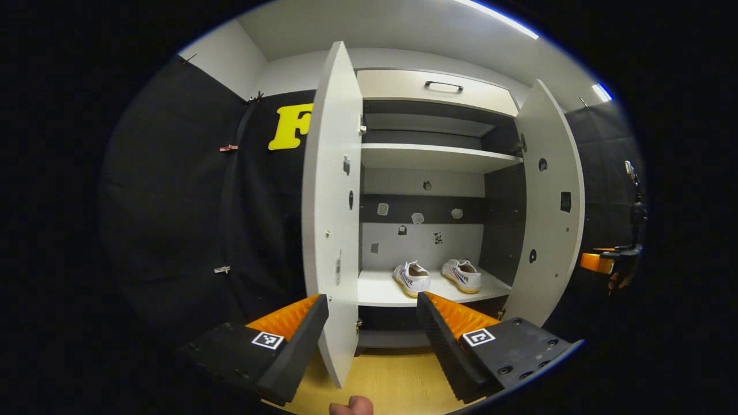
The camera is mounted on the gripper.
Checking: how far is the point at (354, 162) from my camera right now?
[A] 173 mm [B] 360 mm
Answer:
[B]
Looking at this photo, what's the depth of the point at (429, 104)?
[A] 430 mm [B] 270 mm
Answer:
[A]
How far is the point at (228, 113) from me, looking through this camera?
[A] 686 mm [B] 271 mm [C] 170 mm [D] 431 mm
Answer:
[A]
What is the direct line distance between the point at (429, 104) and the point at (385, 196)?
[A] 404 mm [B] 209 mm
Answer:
[A]
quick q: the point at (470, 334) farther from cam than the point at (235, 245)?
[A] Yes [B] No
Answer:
[B]
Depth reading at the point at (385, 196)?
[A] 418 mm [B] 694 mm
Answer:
[B]
